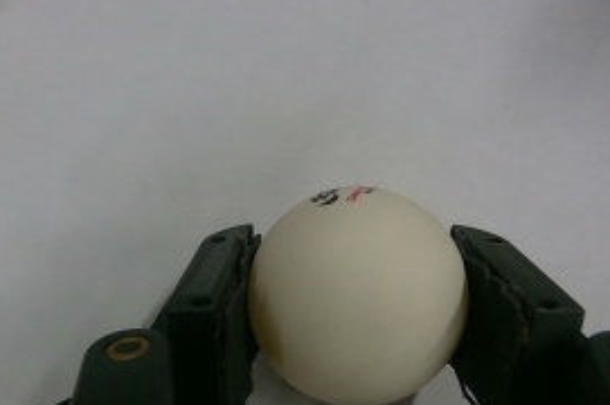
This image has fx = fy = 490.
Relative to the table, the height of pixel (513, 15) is 0.00 m.
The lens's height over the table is 0.11 m.
